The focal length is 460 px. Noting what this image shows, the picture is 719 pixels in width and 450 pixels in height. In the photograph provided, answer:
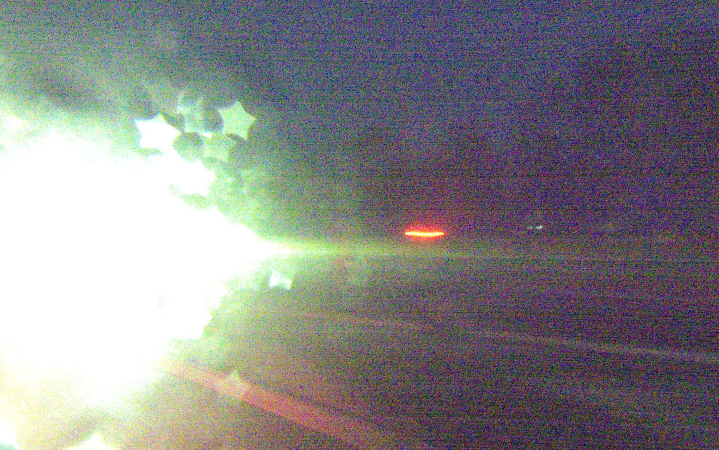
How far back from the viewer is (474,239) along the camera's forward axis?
18710 mm

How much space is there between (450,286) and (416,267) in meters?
4.13

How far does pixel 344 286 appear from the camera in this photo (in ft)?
35.3

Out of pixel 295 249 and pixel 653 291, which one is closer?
pixel 653 291

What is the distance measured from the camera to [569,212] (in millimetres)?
49012

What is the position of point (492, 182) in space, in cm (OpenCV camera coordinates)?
(2011, -621, 6874)

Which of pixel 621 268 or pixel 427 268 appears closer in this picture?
pixel 621 268

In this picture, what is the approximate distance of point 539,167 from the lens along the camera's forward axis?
159ft

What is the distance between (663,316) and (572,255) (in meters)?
10.1

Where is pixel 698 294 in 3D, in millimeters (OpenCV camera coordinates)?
(6133, 1218, 8136)

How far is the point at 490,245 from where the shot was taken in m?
18.3

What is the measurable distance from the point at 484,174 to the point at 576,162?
21.8 metres

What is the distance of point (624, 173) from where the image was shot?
40.6 meters

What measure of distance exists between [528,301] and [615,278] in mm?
3506

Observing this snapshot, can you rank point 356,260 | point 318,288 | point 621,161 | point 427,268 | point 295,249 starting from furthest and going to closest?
point 621,161 → point 295,249 → point 356,260 → point 427,268 → point 318,288

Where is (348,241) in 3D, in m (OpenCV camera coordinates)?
(-0.51, 0.75, 22.12)

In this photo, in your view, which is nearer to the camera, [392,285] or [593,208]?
[392,285]

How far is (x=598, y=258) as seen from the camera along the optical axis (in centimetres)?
1548

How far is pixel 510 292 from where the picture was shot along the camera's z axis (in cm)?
903

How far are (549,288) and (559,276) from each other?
1.89 meters

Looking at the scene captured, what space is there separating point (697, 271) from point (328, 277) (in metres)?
9.28

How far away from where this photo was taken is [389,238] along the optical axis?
68.5 feet

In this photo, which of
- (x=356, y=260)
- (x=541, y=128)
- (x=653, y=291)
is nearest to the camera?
(x=653, y=291)
